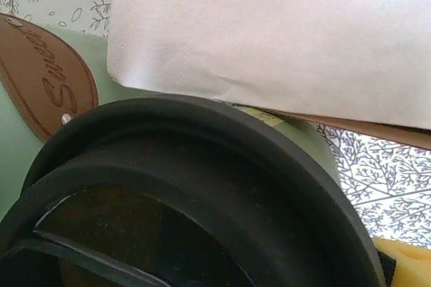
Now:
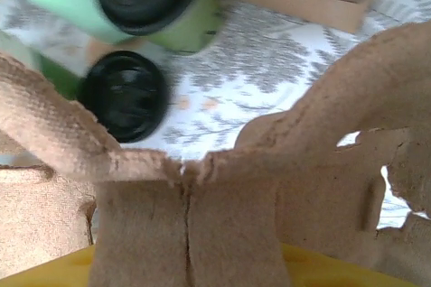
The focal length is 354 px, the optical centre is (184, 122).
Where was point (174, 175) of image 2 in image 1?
moved
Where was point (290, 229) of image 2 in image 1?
out of view
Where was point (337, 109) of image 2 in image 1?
out of view
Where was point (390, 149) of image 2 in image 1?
out of view
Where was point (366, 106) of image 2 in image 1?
out of view
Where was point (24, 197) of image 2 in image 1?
out of view
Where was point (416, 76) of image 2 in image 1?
out of view
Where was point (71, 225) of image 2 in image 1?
out of view
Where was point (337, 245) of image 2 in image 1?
out of view
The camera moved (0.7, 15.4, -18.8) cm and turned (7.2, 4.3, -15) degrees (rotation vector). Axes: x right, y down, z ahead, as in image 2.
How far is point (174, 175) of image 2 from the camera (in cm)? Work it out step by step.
In image 1: it moved, so can't triangulate
Estimated depth ≈ 6.5 cm
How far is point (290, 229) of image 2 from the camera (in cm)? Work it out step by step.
In image 1: out of view, so can't triangulate
Estimated depth ≈ 9.8 cm
